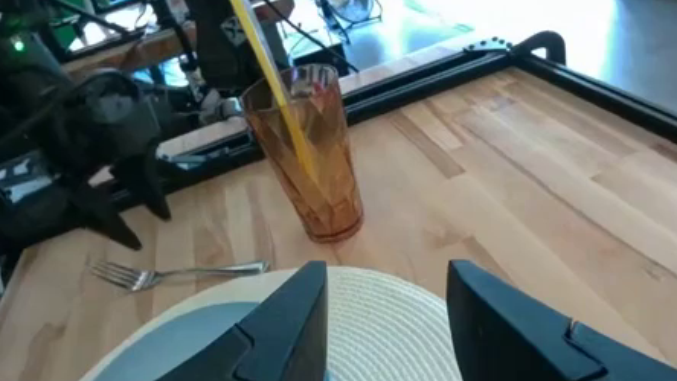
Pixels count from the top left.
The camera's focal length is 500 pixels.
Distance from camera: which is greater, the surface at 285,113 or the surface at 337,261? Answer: The surface at 337,261.
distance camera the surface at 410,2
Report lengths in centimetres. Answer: 403.8 cm.
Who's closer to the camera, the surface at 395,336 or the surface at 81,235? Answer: The surface at 395,336.
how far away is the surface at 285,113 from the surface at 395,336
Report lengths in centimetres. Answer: 19.6 cm.
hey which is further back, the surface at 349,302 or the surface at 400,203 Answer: The surface at 400,203.
